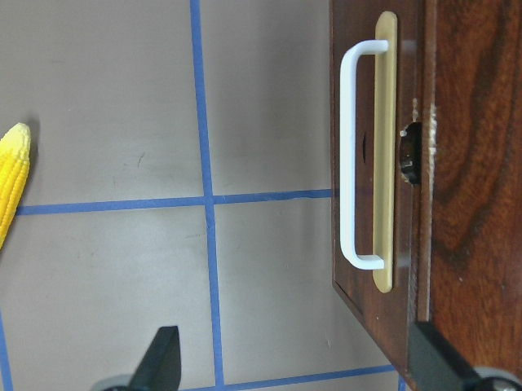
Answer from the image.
1. Which horizontal direction, as seen in the wrist camera image, should the handle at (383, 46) be moved so it's aligned with the gripper?
(A) right
(B) left
(B) left
2. what move in the camera's directions, left/right, up/down and forward/back, gets the small bright yellow corn cob at (15, 142) to where the handle at (383, 46) is?
(A) right by 32.8 cm, down by 5.2 cm, back by 10.6 cm
(B) left by 32.8 cm, up by 5.2 cm, back by 10.6 cm
(C) right by 32.8 cm, up by 5.2 cm, back by 10.6 cm
(D) left by 32.8 cm, down by 5.2 cm, back by 10.6 cm
(C) right by 32.8 cm, up by 5.2 cm, back by 10.6 cm
